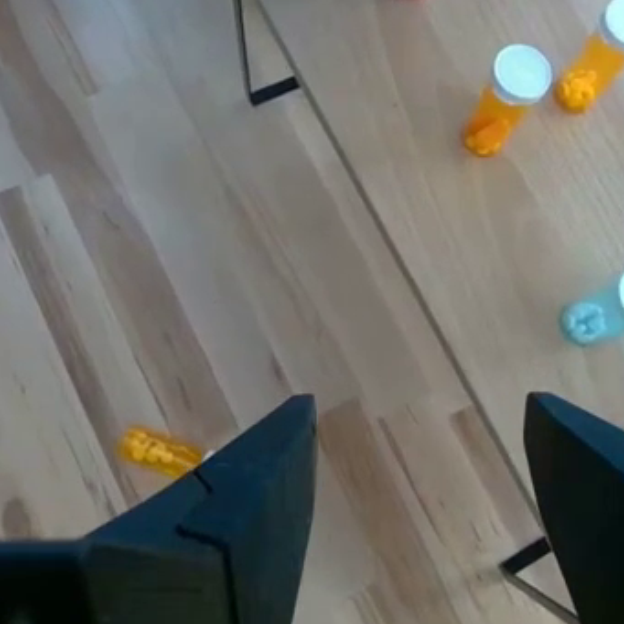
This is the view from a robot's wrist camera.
Q1. Before I pick it up, is the white cap seen at (522, 70) wider than 4.1 centimetres?
A1. no

Q2. How far away from the viewer does the white cap seen at (522, 70) sit? Reply in plain English.
A2. Roughly 25.7 centimetres from the viewpoint.

